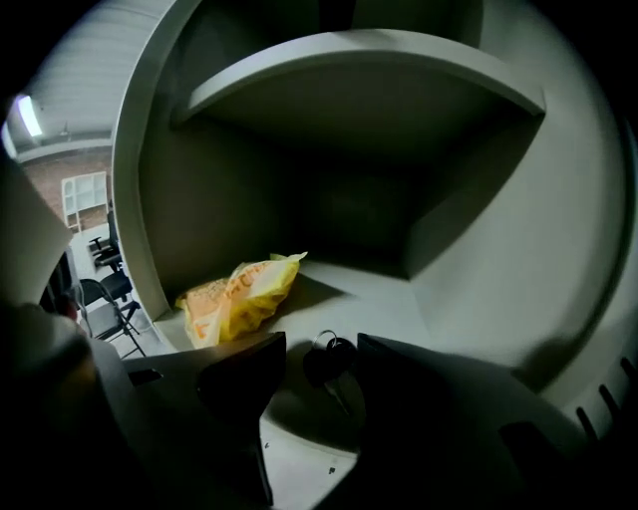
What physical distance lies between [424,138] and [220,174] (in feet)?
0.855

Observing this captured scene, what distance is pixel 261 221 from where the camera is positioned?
11.04 inches

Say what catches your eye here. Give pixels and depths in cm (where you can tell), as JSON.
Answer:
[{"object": "open locker", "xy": [150, 200]}, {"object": "key", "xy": [330, 362]}, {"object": "yellow snack bag", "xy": [236, 297], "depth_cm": 10.9}]

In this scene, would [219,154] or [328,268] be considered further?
[328,268]

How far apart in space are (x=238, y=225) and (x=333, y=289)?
0.180 meters

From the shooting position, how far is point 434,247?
16.9 cm

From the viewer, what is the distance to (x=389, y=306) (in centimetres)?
17.8

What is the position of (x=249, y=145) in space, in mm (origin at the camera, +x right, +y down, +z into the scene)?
(-111, -177, 198)

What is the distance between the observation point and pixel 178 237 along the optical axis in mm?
137

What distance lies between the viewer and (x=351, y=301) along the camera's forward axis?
0.184 meters

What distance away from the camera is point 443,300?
12.5cm

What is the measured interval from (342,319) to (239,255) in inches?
7.75

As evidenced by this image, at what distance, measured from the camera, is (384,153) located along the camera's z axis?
0.703 ft

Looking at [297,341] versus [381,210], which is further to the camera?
[381,210]

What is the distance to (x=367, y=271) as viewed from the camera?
26.9 centimetres

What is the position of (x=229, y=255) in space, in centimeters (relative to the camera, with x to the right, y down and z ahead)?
(-14.2, -0.1, 22.1)

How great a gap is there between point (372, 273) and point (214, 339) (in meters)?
0.245

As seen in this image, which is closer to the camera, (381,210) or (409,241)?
(409,241)
